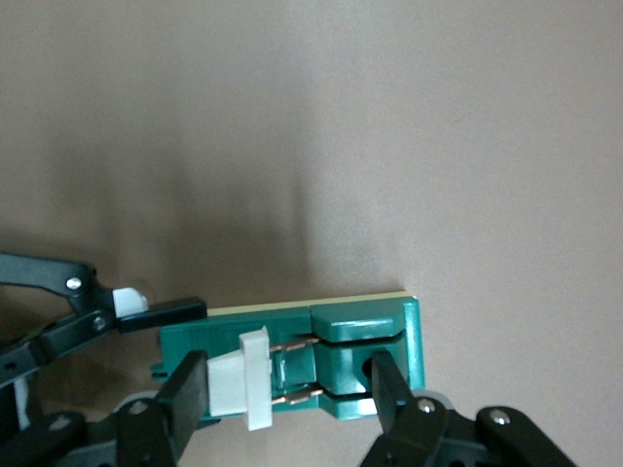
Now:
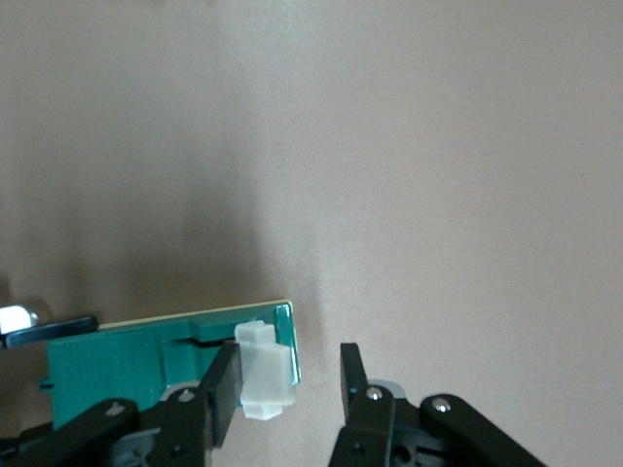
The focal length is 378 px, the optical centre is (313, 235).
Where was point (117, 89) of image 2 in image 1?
[222, 46]
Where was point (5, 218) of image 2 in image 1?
[108, 191]
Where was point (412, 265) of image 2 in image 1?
[549, 257]
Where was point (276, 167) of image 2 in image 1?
[398, 139]
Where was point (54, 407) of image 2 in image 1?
hidden
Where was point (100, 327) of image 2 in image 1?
[209, 313]
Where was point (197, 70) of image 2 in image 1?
[310, 23]
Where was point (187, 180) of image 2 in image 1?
[298, 152]
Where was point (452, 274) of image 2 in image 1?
[596, 270]
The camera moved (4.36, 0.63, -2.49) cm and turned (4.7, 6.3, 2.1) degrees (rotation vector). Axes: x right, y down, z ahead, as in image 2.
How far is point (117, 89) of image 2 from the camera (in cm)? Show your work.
Same point in image 1: (222, 46)
Lens distortion: small
With the camera's turn undone = (222, 46) rotated by (-4.7, -6.3, -2.1) degrees = (175, 82)
Disparity in x = 175 - 117 = 58 px
Pixels from centre = 175 - 313 = -138 px
Depth = (focal length × move right - pixels from centre × move ahead) / disparity = (378 × 4.36 - (-138) × (-2.49)) / 58 = (1648.08 - 343.62) / 58 = 1304.46 / 58 = 22.5 cm
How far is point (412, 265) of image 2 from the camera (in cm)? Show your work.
Same point in image 1: (549, 257)
Lens distortion: small
With the camera's turn undone = (549, 257) rotated by (-4.7, -6.3, -2.1) degrees = (497, 279)
Disparity in x = 497 - 412 = 85 px
Pixels from centre = 497 - 313 = 184 px
Depth = (focal length × move right - pixels from centre × move ahead) / disparity = (378 × 4.36 - 184 × (-2.49)) / 85 = (1648.08 - (-458.16)) / 85 = 2106.24 / 85 = 24.8 cm
